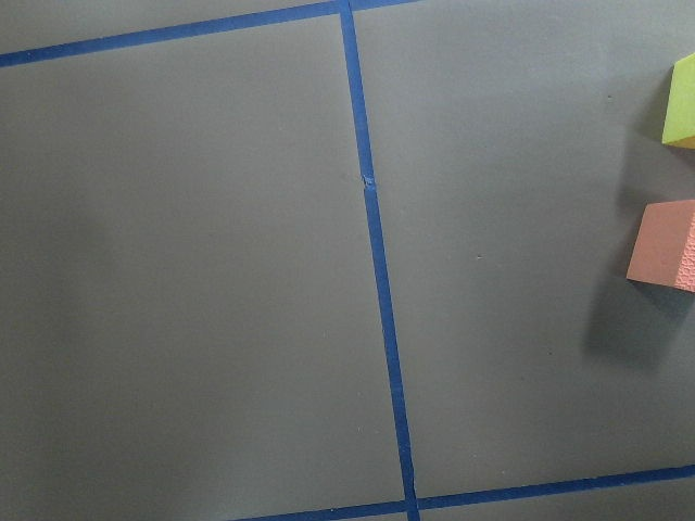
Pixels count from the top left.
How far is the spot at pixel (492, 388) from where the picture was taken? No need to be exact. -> 400 mm from the camera.
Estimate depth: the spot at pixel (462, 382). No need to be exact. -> The camera is 400 mm from the spot at pixel (462, 382).
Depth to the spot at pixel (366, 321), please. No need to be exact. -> Somewhere near 399 mm.
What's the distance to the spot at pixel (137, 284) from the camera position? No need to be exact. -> 402 mm or so.
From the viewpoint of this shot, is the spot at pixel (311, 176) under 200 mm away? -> No
